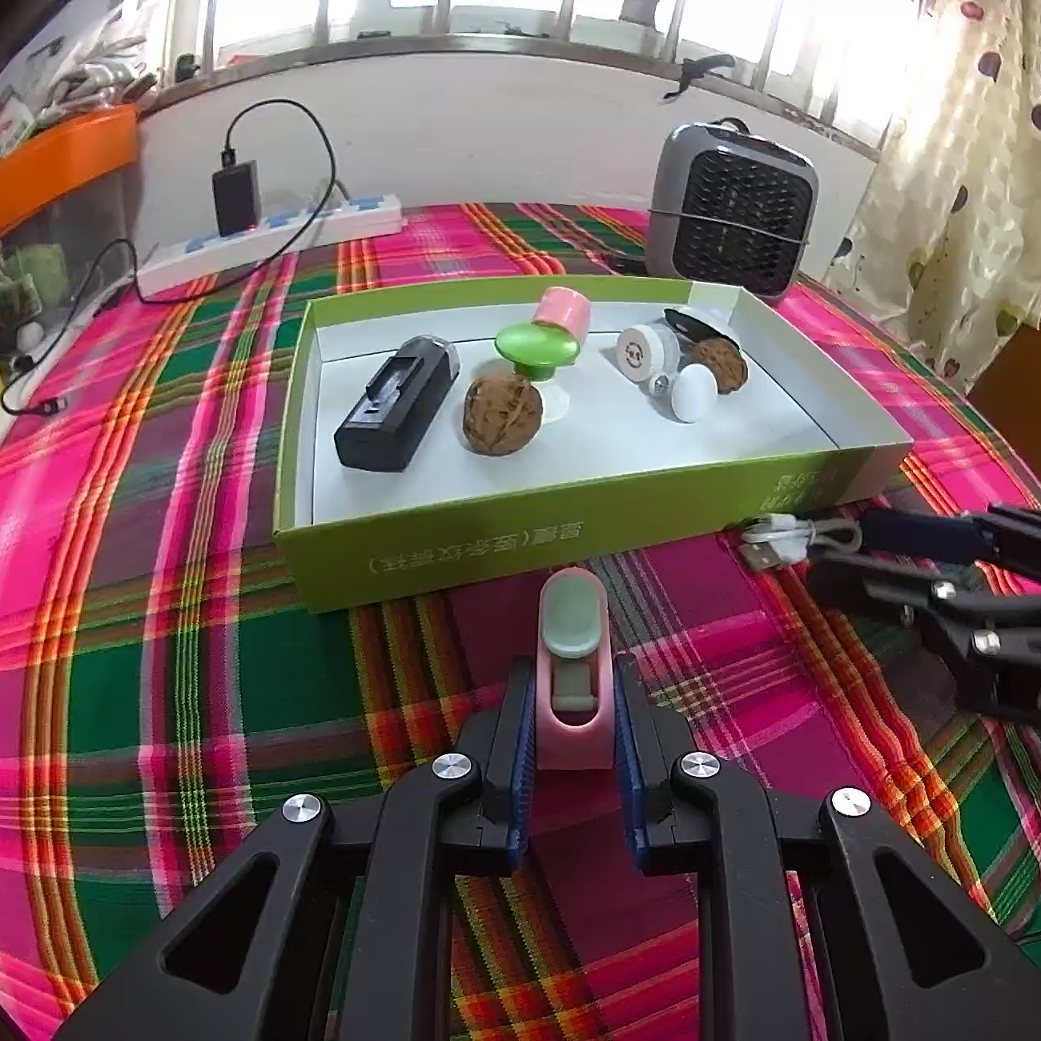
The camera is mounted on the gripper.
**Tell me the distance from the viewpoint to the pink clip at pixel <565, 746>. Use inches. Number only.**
4.0

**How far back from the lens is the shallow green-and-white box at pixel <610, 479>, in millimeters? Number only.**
127

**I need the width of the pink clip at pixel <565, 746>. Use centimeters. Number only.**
1.7

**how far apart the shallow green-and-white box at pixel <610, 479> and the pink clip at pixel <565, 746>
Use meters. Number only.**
0.067

